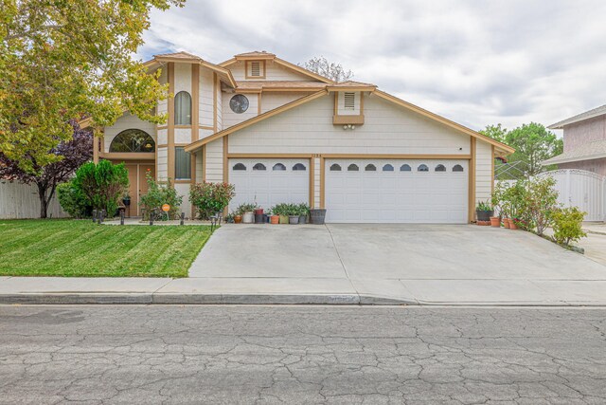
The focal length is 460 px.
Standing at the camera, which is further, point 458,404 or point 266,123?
point 266,123

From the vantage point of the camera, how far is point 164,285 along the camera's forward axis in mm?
8461

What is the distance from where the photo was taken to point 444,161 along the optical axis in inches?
679

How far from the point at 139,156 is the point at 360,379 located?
55.9 feet

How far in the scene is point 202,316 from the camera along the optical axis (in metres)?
6.80

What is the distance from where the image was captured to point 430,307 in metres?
7.45

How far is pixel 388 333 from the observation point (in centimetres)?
598

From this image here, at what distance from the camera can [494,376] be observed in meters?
4.50

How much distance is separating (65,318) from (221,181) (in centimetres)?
1065

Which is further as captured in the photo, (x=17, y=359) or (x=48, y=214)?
(x=48, y=214)

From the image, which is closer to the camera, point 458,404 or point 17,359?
point 458,404

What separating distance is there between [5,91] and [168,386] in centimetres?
824

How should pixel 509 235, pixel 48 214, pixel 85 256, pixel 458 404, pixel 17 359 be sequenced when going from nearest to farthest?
pixel 458 404, pixel 17 359, pixel 85 256, pixel 509 235, pixel 48 214

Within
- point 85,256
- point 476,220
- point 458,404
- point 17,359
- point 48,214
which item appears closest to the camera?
point 458,404

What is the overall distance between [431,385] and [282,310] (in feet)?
10.8

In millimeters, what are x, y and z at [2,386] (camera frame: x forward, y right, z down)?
(4129, -2689, 1643)

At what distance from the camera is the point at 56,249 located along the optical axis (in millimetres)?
11211

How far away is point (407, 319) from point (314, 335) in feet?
5.31

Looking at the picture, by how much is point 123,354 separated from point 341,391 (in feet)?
8.16

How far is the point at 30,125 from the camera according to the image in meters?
10.8

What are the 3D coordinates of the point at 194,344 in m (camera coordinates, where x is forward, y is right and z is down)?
(5.42, -1.27, 1.67)

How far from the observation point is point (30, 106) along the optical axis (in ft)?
36.7

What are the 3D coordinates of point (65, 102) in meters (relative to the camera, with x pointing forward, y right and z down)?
(10.64, -5.47, -2.29)
